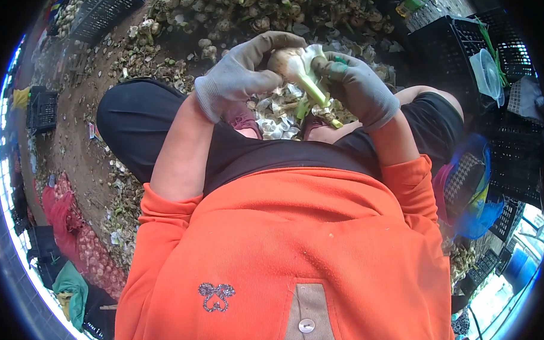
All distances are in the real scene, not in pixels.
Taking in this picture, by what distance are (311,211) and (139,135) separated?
259 mm

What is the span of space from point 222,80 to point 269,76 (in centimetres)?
5.4

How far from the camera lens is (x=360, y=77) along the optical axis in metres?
0.19

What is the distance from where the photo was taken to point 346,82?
8.26 inches

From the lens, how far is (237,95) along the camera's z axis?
0.20 m

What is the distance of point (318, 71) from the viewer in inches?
8.68

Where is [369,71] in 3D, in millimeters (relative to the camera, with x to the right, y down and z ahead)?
(131, -134, 198)

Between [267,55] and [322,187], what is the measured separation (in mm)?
183

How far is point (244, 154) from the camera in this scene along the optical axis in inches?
10.51

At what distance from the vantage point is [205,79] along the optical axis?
193 mm

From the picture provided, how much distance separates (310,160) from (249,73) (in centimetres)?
13.0

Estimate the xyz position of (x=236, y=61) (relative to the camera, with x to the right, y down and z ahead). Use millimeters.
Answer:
(-41, -127, 188)

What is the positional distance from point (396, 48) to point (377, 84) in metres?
0.60

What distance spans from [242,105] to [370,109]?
414 mm

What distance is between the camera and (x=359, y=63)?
0.677ft

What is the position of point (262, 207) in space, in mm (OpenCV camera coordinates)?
(-9, 36, 176)

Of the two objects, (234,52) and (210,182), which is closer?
(234,52)

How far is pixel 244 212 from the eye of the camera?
0.17 m

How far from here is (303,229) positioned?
14.1 centimetres
